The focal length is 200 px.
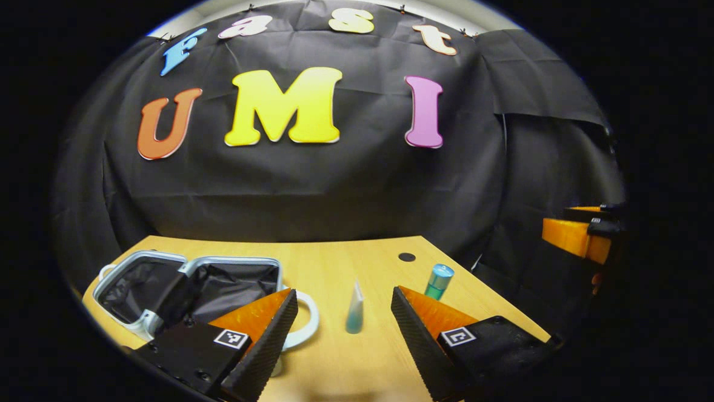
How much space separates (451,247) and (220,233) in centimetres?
88.5

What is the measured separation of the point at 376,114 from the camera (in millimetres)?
534

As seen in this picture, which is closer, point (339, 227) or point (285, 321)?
point (285, 321)

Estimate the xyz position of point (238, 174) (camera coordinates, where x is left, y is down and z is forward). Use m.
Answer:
(0.347, -0.091, 0.485)

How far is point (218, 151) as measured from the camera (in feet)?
1.482

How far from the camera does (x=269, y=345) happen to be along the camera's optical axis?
61 mm

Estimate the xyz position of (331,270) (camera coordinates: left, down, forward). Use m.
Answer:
(0.064, 0.199, 0.452)

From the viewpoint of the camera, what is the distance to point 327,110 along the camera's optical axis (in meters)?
0.499

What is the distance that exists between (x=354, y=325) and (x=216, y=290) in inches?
11.52

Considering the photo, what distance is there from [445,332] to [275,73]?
0.701 m

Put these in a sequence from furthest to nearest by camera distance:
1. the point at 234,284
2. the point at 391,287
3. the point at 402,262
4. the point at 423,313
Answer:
1. the point at 402,262
2. the point at 391,287
3. the point at 234,284
4. the point at 423,313

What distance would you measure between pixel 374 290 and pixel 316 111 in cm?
55.4

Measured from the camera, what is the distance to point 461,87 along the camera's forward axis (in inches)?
21.67

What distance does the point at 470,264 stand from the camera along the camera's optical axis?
770 millimetres

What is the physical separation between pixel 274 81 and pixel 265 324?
2.106 feet

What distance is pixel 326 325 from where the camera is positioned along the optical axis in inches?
10.67

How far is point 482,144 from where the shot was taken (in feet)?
2.072

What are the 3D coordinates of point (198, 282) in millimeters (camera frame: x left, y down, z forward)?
(329, 189, 263)

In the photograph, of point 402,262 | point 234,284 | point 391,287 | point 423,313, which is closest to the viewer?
point 423,313

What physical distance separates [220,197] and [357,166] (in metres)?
0.440

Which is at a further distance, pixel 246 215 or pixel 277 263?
pixel 246 215

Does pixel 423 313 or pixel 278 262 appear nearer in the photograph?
pixel 423 313

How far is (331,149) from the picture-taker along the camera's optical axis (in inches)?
21.06
